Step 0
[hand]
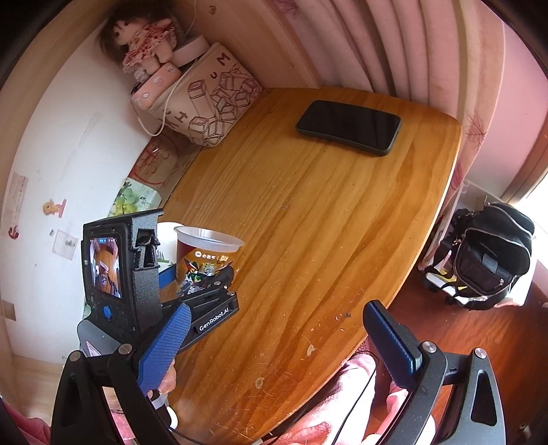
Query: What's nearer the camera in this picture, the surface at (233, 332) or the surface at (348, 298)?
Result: the surface at (348, 298)
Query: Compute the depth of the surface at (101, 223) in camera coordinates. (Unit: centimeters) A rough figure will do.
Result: 11 centimeters
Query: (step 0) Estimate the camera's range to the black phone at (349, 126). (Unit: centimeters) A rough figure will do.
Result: 24 centimeters
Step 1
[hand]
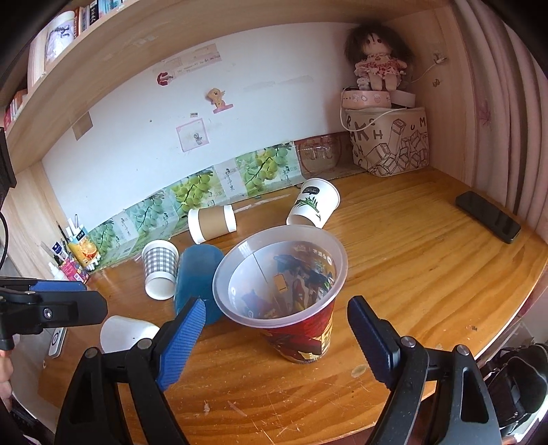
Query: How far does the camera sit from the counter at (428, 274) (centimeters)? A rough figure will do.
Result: 21 centimeters
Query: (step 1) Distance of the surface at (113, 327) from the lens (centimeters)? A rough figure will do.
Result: 20 centimeters
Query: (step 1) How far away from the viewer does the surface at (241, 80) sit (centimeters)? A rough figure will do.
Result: 39 centimeters
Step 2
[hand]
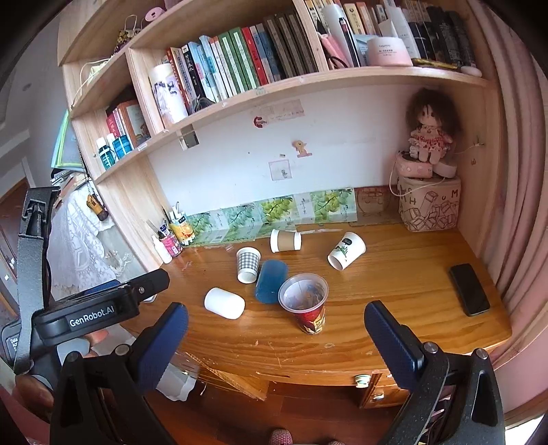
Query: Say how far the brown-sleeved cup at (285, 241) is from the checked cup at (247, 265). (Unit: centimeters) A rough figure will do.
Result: 14 centimeters
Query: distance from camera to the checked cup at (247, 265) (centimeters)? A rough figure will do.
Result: 57 centimeters
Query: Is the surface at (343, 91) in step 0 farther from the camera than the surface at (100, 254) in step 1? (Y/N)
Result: N
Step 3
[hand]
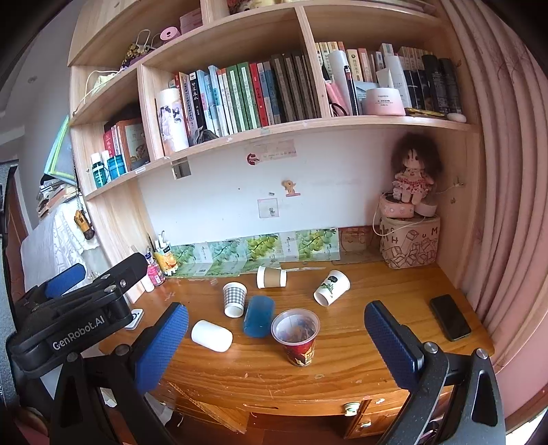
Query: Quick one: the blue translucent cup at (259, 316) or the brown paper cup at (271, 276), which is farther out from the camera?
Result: the brown paper cup
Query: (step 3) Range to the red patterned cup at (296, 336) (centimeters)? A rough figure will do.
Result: 42 centimeters
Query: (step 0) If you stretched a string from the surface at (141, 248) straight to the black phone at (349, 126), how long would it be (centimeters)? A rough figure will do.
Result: 28 centimeters
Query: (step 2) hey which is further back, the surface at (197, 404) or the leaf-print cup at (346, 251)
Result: the surface at (197, 404)
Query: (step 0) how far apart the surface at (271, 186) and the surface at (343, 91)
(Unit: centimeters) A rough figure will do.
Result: 22 centimeters
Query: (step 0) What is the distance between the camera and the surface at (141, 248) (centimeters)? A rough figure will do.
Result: 11 centimeters
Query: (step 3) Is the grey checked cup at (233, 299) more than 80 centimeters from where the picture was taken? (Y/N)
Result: N
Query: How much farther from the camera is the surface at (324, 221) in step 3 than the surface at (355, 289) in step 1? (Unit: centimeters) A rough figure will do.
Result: 50 centimeters
